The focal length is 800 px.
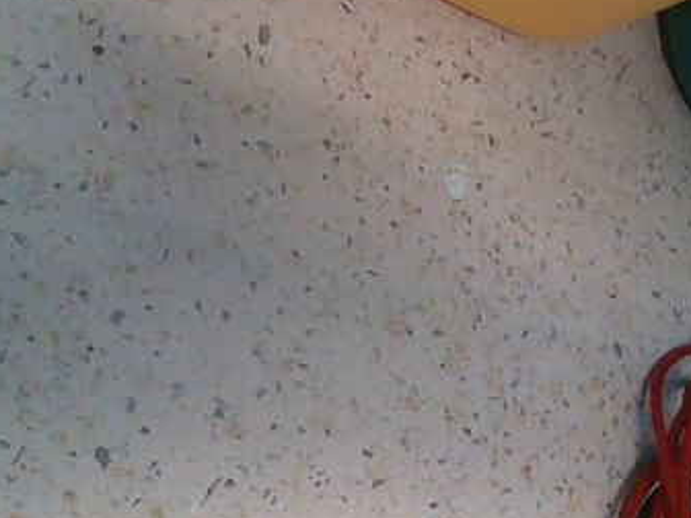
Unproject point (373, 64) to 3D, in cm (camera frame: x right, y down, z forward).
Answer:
(0.7, -4.9, 21.2)

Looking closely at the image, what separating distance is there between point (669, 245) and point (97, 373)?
0.19 m

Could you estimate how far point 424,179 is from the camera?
0.702 ft

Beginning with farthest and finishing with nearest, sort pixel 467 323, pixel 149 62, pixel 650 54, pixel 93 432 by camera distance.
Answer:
1. pixel 650 54
2. pixel 467 323
3. pixel 149 62
4. pixel 93 432

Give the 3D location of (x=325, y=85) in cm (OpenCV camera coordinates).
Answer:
(-0.5, -4.2, 20.3)

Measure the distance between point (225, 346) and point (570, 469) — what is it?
0.356 feet

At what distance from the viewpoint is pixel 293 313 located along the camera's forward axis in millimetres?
185

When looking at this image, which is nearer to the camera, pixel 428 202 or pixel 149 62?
pixel 149 62

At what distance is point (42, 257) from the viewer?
0.518 ft

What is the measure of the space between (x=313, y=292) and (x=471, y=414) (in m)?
0.06

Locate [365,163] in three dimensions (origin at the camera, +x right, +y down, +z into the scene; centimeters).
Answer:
(0.5, -2.3, 20.5)

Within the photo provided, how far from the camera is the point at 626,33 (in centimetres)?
27.0

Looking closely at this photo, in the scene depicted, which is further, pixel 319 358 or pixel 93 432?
pixel 319 358

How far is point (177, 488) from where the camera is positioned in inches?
6.39

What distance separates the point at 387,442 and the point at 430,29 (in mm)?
112

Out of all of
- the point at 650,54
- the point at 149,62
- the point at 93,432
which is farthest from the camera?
the point at 650,54

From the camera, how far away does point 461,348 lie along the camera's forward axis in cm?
21.0

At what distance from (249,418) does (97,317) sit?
4.0cm

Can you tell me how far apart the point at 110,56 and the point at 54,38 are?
1.2cm

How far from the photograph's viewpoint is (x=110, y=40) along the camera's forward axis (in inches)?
6.91

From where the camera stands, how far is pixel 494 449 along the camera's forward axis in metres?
0.21

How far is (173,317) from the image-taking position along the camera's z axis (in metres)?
0.17

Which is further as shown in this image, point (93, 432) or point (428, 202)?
point (428, 202)
